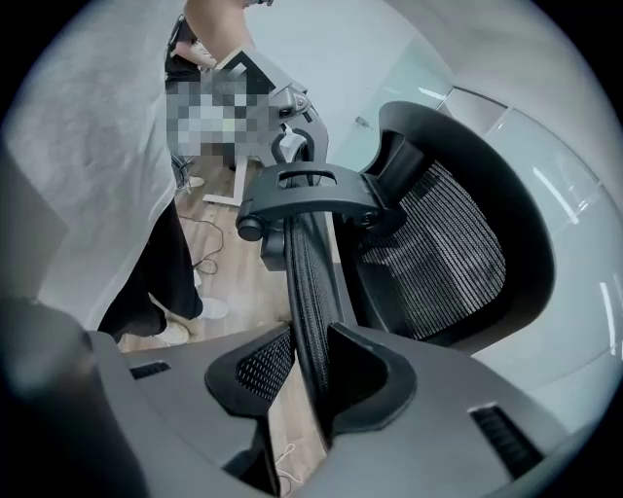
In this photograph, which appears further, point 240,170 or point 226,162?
point 226,162

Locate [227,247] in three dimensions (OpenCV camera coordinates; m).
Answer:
(-0.556, -0.004, 0.878)

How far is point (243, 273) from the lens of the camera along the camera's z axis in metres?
0.846

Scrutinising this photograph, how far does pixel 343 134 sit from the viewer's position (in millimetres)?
1472

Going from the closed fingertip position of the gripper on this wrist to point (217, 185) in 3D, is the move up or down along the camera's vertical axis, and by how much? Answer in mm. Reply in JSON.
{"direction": "up", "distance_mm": 603}

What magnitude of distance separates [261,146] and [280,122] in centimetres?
4.3

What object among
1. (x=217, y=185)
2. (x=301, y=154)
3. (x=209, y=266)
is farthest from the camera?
(x=217, y=185)

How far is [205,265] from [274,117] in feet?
2.951

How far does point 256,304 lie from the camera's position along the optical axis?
78.8 centimetres

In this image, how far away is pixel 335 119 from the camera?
1.320 metres

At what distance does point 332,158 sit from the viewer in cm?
173.3

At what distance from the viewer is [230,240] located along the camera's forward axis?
907 mm

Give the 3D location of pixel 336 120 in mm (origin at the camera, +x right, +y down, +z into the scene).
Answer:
(263, -1438, 1330)

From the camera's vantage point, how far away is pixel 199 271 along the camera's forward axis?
0.727m

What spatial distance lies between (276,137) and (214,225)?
0.981 metres

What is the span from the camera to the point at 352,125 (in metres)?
1.381

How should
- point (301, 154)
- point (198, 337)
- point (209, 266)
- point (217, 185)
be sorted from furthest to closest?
point (217, 185)
point (209, 266)
point (198, 337)
point (301, 154)

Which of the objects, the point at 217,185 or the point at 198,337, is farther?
the point at 217,185

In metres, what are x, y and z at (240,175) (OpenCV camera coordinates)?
(-0.467, -0.472, 0.843)

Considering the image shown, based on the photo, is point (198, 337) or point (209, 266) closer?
point (198, 337)

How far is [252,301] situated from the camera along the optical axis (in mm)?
790

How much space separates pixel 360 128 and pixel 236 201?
160.1 centimetres

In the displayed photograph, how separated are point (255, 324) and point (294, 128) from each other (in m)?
0.866

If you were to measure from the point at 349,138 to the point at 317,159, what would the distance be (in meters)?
1.842

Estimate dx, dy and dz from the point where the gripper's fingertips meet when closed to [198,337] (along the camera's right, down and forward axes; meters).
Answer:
(-0.574, 0.398, 0.458)

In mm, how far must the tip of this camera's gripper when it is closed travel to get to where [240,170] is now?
1000
